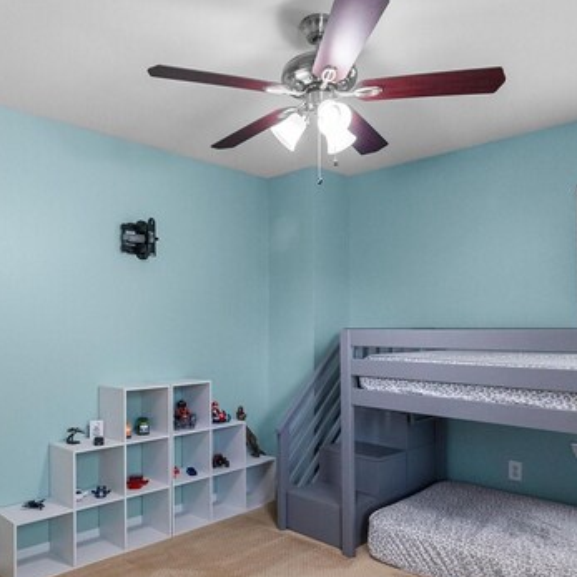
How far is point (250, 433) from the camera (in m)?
4.008
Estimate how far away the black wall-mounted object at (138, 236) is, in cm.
341.5
